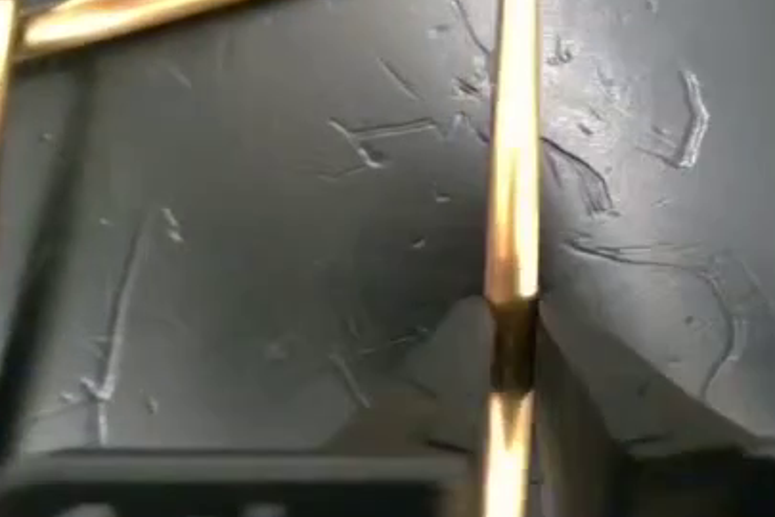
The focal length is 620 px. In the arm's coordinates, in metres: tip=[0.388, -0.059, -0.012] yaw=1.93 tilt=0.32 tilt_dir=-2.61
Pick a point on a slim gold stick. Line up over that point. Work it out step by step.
Slim gold stick: pixel (508, 236)
Where the gripper would land: (500, 325)
Error right in the image ~ 0.000 m
Error up in the image ~ 0.017 m
Image right, in the arm's axes = (cos(yaw), sin(yaw)) = (cos(1.93), sin(1.93)) = (-0.352, 0.936)
Image up, in the arm's axes = (-sin(yaw), cos(yaw)) = (-0.936, -0.352)
Move = error right * image right + error up * image up = 0.000 * (-0.352, 0.936) + 0.017 * (-0.936, -0.352) = (-0.016, -0.006) m
Target = tip + move = (0.388, -0.059) + (-0.016, -0.006) = (0.372, -0.065) m
Length of the move = sqrt((-0.016)**2 + (-0.006)**2) = 0.017 m
Already lined up (within 0.02 m)? 0.017 < 0.02, so yes
